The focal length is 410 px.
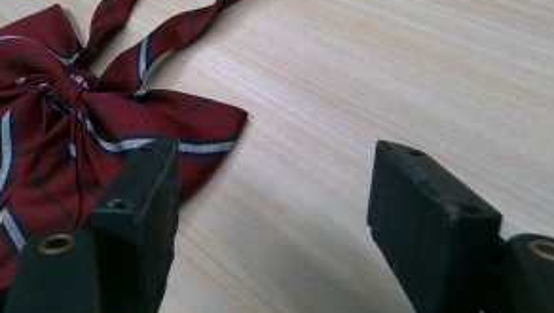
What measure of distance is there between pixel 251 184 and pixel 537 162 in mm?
88

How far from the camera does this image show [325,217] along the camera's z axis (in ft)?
0.440

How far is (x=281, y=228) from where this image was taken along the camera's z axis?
0.134 metres

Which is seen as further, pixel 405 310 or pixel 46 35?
pixel 46 35

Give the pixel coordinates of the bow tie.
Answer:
[36,139]

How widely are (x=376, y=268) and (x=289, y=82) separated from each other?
7.2 cm

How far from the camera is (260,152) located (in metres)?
0.146

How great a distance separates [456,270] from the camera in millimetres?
72

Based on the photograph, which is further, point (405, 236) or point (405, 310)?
point (405, 310)

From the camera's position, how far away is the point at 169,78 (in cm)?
16.4

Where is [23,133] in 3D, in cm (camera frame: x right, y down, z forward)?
(-10.3, -0.9, 15.7)

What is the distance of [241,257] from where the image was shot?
0.132 meters

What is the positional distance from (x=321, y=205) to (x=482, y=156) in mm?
52

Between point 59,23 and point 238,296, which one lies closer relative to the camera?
point 238,296

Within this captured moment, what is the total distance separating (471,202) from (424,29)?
10.4cm

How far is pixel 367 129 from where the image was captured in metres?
0.144

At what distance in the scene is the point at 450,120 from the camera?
0.463ft

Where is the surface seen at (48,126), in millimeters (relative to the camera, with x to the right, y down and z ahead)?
(-93, -12, 159)
